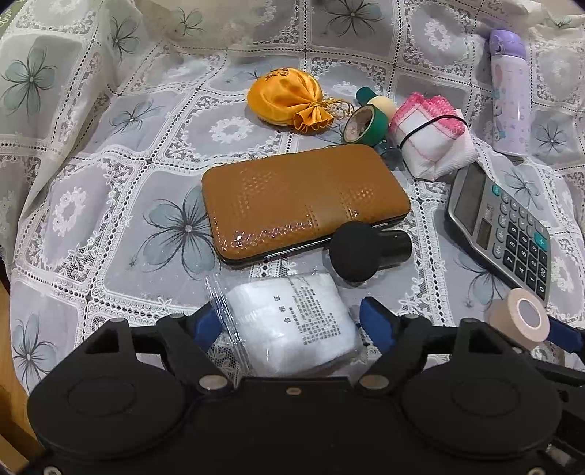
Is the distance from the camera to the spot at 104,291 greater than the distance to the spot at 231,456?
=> yes
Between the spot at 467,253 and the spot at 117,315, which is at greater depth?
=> the spot at 467,253
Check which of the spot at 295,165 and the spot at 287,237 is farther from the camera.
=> the spot at 295,165
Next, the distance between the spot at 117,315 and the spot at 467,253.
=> 26.7 centimetres
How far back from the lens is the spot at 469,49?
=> 25.4 centimetres
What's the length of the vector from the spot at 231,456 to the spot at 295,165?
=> 19.0 centimetres
